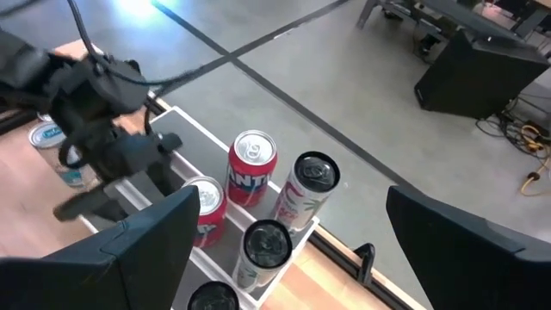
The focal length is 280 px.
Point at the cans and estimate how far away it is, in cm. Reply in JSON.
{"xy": [252, 168], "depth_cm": 35.2}
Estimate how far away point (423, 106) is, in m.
2.240
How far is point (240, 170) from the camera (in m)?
0.358
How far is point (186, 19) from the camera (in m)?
2.303
